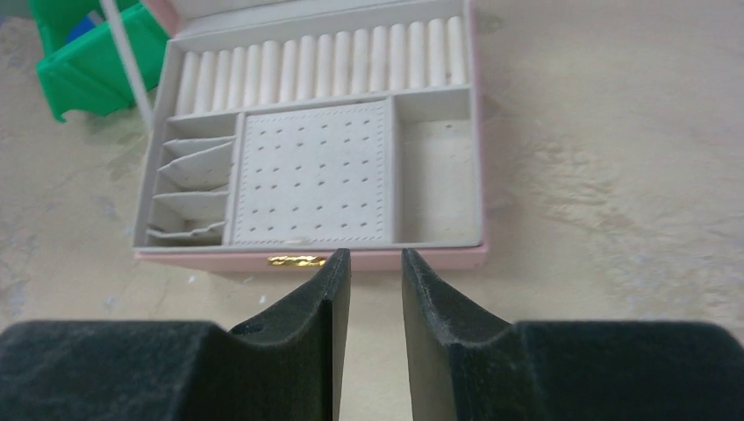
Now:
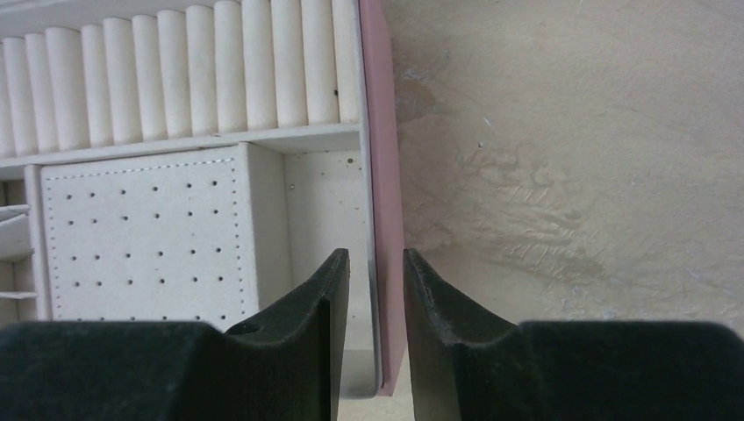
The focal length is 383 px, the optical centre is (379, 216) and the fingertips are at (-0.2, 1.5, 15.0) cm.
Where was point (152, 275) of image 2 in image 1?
[314, 179]
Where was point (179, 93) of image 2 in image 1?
[344, 73]
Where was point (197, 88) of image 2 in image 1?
[357, 70]
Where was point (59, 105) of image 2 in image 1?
[263, 81]
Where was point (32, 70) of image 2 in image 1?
[248, 64]
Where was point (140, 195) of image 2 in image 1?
[312, 131]
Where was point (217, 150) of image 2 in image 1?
[369, 103]
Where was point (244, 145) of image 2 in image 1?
[391, 97]
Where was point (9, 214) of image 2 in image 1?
[221, 142]
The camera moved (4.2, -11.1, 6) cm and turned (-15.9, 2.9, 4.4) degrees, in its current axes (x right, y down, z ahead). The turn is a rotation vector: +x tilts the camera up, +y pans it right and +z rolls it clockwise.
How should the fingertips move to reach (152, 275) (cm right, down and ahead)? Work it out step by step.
Match in image 1: (314, 179)
Lens distortion: small
Without the rotation = (314, 179) rotated by (15.9, -2.9, -4.4) degrees = (281, 71)
Shift in y = 71 - 275 = -204 px
Pixels from centre = 71 - 216 = -145 px
Depth = (focal length * move down - pixels from centre * move ahead) / shift = (383 * (-11.1) - (-145) * 6) / (-204) = (-4251.3 - (-870)) / (-204) = -3381.3 / (-204) = 16.6 cm
Right of the camera ~ -10.0 cm
Down from the camera ~ 2.6 cm
From the fingertips = (right, down, depth) - fingertips = (-10.0, 2.6, 16.6) - (-0.2, 1.5, 15.0) = (-9.8, 1.1, 1.6) cm
Between the fingers? no
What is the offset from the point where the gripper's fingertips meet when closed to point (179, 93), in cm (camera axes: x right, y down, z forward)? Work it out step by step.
Match in image 1: (344, 73)
Lens distortion: small
Without the rotation = (344, 73) rotated by (15.9, -2.9, -4.4) degrees = (300, -63)
Shift in y = -63 - 93 = -156 px
Pixels from centre = -63 - 216 = -279 px
Depth = (focal length * move down - pixels from centre * move ahead) / shift = (383 * (-11.1) - (-279) * 6) / (-156) = (-4251.3 - (-1674)) / (-156) = -2577.3 / (-156) = 16.5 cm
Right of the camera = (x - centre x) * depth / focal length = (179 - 379) * 16.5 / 383 = -8.6 cm
Down from the camera = (y - centre y) * depth / focal length = (93 - 216) * 16.5 / 383 = -5.3 cm
From the fingertips = (right, down, depth) - fingertips = (-8.6, -5.3, 16.5) - (-0.2, 1.5, 15.0) = (-8.4, -6.8, 1.5) cm
Between the fingers? no
